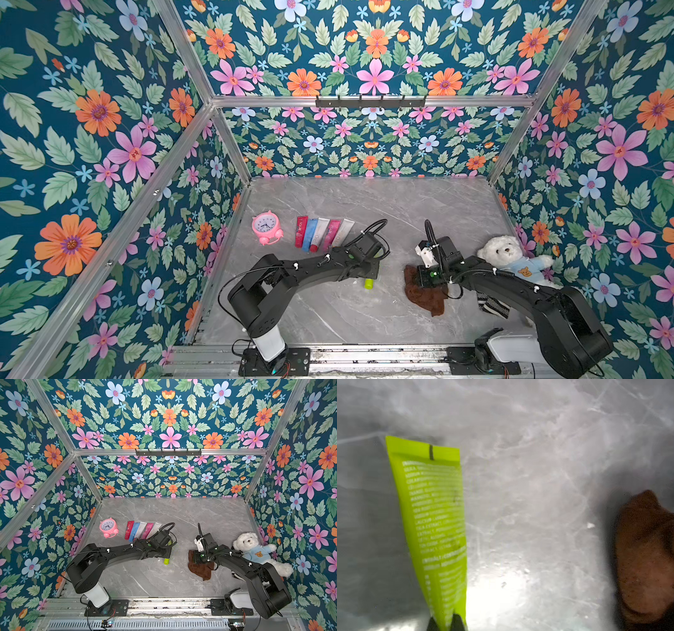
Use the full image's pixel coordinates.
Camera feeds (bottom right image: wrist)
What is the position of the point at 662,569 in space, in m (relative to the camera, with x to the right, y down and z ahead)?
(0.087, 0.035, 0.150)

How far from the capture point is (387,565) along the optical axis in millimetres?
106

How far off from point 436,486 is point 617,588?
0.159m

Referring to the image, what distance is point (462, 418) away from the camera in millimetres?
125

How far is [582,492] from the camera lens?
0.167 meters

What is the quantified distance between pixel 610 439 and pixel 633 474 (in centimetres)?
3.3

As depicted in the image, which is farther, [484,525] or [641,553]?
[641,553]

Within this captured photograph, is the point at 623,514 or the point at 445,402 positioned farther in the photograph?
the point at 623,514

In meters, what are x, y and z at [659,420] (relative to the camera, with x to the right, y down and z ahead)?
(0.115, -0.062, 0.202)

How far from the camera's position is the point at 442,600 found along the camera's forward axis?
8.2cm

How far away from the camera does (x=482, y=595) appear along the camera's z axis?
133 millimetres

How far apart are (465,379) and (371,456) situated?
0.070m

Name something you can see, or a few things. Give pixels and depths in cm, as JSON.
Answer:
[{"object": "lime toothpaste tube", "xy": [434, 525], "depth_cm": 8.6}]

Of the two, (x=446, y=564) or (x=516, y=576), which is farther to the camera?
(x=516, y=576)

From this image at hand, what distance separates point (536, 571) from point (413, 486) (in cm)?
10.1

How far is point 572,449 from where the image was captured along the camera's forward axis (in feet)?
0.533

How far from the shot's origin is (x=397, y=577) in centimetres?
10.9

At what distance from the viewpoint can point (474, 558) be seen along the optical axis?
130mm
